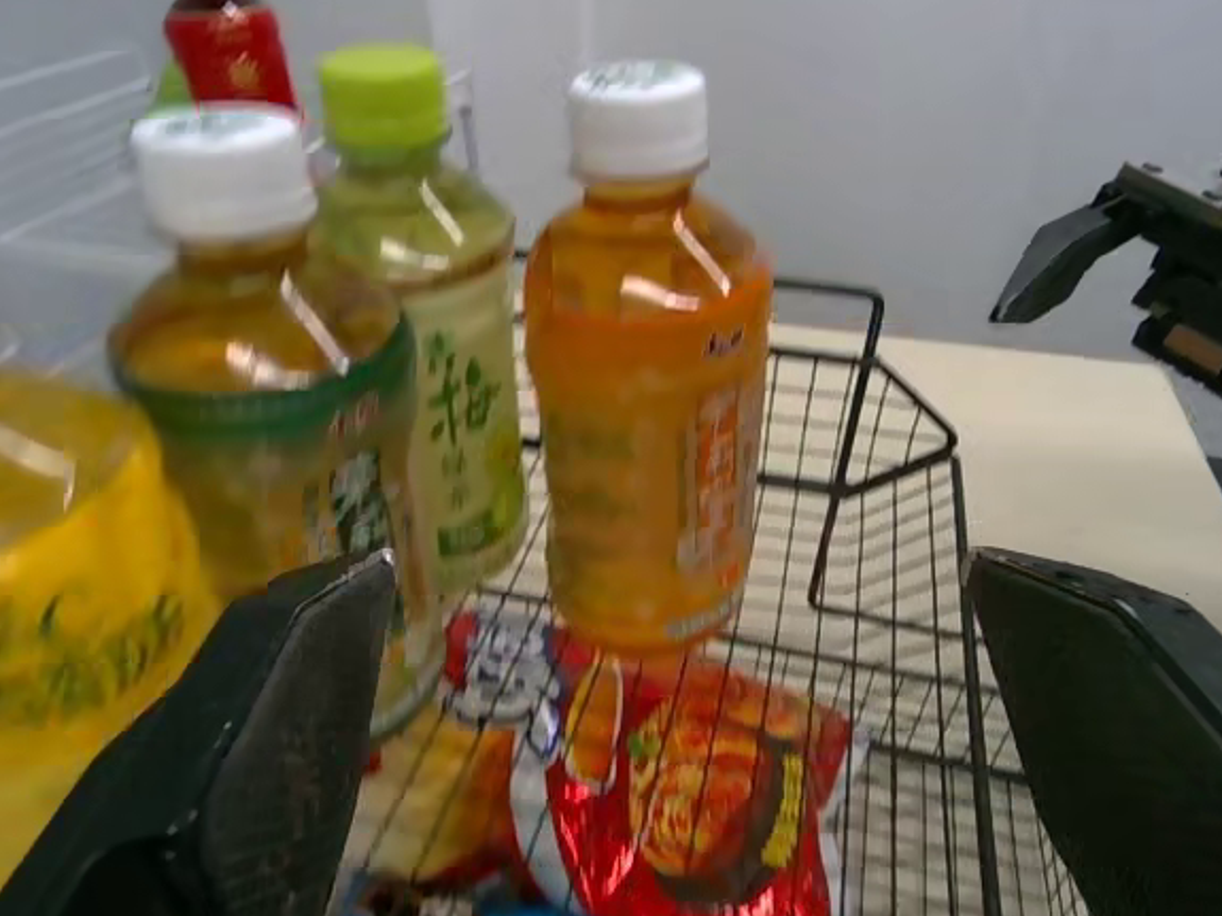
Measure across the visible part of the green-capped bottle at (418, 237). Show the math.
Real size: about 14.9 cm
Edge pixels: (353, 48), (522, 536)
Apparent size = sqrt((522 - 353)^2 + (536 - 48)^2) = 516 px
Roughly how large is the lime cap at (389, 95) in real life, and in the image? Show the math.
Real size: about 2.9 cm
Edge pixels: (323, 100), (446, 92)
Apparent size = sqrt((446 - 323)^2 + (100 - 92)^2) = 123 px
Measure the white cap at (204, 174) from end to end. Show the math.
Real size: about 2.9 cm
Edge pixels: (144, 188), (305, 152)
Apparent size = sqrt((305 - 144)^2 + (188 - 152)^2) = 165 px
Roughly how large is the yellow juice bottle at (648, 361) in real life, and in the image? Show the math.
Real size: about 15.0 cm
Edge pixels: (648, 62), (648, 649)
Apparent size = 649 - 62 = 587 px
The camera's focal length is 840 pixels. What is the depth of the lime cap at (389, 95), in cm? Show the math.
Depth = focal length * real size / apparent size = 840 * 2.9 / 123 = 19.8 cm
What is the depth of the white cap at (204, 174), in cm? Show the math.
Depth = focal length * real size / apparent size = 840 * 2.9 / 165 = 14.8 cm
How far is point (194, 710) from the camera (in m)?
0.06
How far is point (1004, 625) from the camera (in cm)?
9.3
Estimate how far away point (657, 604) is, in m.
0.23
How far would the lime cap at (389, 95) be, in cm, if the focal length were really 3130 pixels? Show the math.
Depth = focal length * real size / apparent size = 3130 * 2.9 / 123 = 73.8 cm
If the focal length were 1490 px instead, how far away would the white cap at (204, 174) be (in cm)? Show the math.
Depth = focal length * real size / apparent size = 1490 * 2.9 / 165 = 26.2 cm
